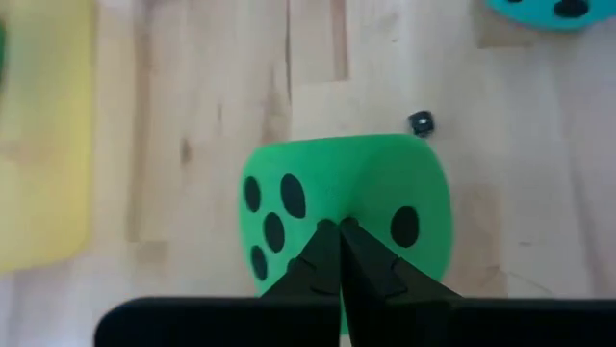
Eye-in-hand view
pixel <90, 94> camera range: 26.2 centimeters.
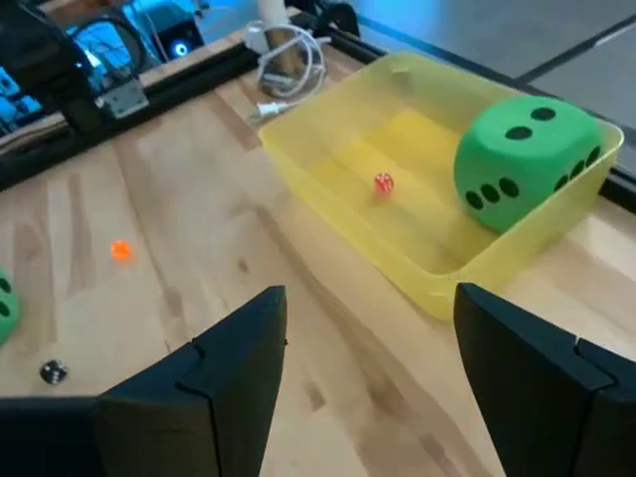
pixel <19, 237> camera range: 52.2 centimeters.
